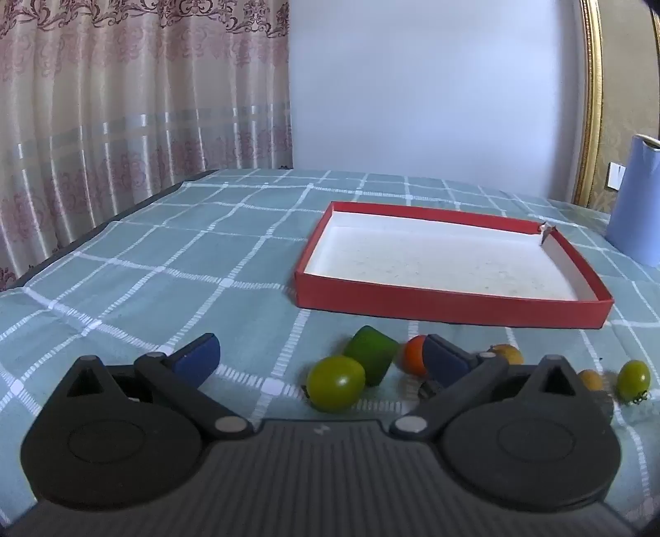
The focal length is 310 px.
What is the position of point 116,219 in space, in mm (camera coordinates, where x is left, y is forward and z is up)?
(368, 463, 75)

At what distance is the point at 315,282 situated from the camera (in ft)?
0.796

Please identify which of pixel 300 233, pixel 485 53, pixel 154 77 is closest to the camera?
pixel 300 233

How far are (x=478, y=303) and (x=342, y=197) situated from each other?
0.344 meters

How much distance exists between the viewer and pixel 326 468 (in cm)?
4.8

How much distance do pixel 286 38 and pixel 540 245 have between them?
4.302 feet

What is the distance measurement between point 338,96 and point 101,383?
1306 millimetres

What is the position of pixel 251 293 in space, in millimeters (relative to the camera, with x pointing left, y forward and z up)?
(65, 280, -29)

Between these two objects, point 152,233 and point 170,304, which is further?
point 152,233

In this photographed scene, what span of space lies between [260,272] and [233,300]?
0.166 ft

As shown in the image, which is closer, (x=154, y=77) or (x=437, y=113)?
(x=154, y=77)

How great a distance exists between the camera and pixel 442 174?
1098mm

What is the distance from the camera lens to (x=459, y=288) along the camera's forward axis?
0.282 meters

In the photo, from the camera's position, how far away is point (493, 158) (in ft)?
3.193

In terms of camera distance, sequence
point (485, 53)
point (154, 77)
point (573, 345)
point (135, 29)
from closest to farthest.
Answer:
point (573, 345), point (135, 29), point (154, 77), point (485, 53)

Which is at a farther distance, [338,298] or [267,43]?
[267,43]

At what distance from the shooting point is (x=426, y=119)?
1.033 metres

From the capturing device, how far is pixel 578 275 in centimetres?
26.9

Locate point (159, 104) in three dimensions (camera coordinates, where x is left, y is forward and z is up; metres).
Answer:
(0.523, 0.799, 0.505)

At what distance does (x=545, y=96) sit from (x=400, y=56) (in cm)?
57.0

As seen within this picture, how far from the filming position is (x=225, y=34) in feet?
2.799

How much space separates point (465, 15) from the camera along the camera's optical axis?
2.506ft

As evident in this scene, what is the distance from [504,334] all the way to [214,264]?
0.983ft
